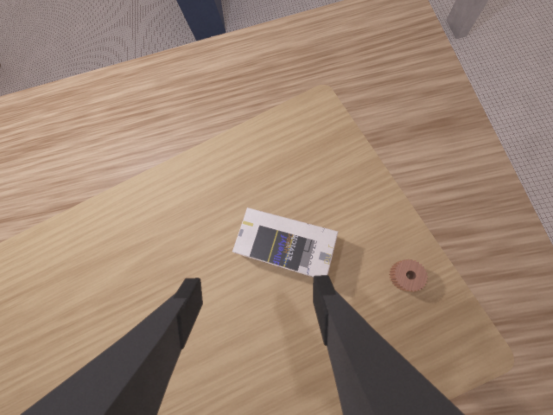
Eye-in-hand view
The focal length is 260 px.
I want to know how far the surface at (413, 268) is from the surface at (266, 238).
approximately 13.9 cm

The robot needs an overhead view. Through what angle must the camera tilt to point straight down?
approximately 19 deg

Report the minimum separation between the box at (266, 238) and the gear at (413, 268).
approximately 5.8 cm

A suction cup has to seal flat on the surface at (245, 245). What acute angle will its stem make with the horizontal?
approximately 90 deg

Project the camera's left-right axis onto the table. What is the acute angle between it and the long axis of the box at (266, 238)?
approximately 17 deg

